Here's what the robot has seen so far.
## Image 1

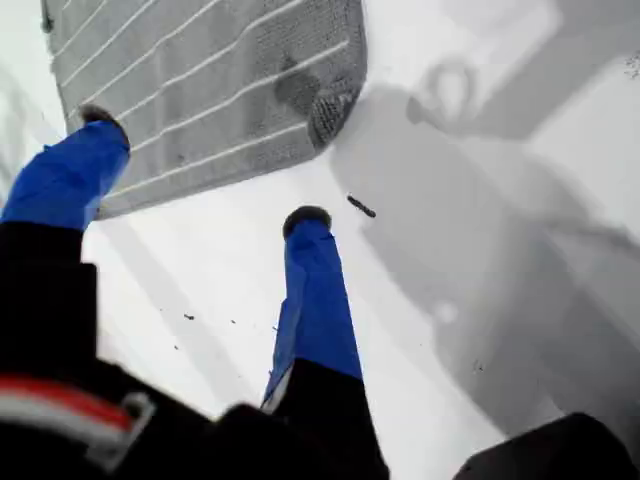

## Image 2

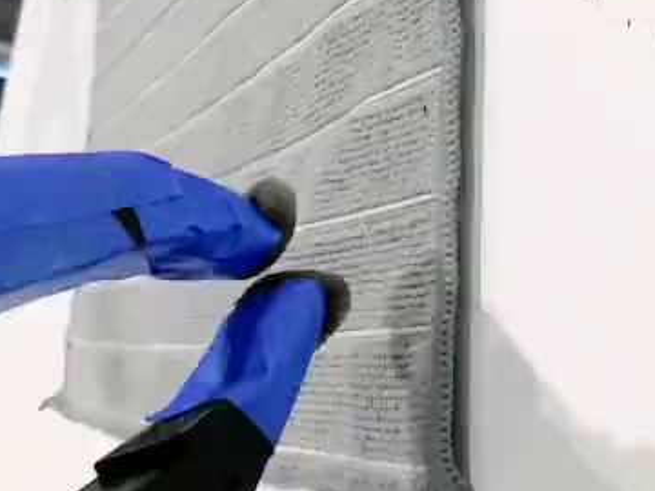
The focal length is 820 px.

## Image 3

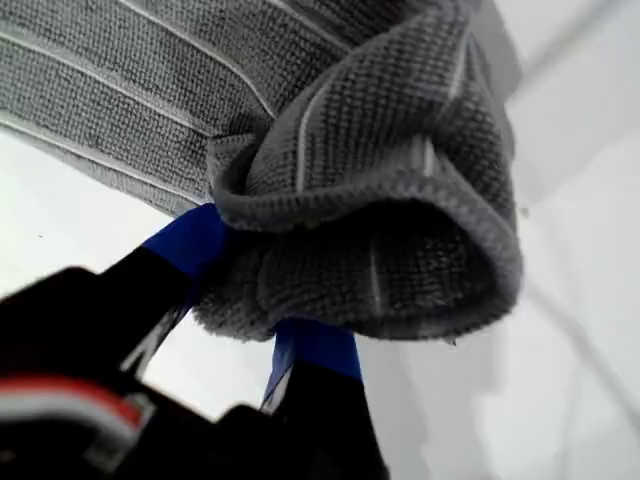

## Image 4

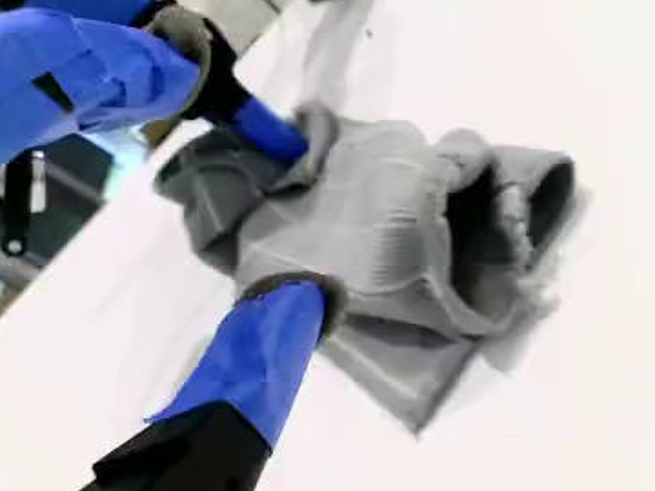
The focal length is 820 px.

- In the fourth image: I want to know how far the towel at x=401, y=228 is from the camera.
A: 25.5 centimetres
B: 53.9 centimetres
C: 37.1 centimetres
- A
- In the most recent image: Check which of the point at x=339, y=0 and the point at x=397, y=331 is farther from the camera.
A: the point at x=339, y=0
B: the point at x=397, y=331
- A
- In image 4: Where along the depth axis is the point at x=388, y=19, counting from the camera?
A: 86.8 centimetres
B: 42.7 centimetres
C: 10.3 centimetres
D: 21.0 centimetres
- B
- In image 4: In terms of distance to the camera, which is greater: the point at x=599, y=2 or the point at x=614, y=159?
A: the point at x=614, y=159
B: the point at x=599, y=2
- B
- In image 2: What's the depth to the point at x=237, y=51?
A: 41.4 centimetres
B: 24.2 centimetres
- B
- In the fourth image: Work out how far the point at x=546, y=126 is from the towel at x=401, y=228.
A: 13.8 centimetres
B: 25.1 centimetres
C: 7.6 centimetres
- C
